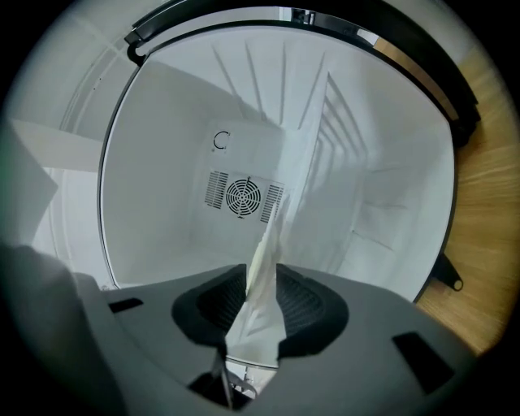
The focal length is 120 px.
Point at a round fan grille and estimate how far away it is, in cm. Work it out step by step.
Location: (243, 194)
Edges: (234, 181), (252, 213)
Apparent size = sqrt((252 - 234)**2 + (213 - 181)**2) = 37 px
Physical size ~ 8.0 cm
Distance = focal length * physical size / apparent size = 120 * 8.0 / 37 = 25.9 cm
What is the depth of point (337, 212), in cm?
25.3
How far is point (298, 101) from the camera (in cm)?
14.6
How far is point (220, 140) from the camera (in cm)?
26.0
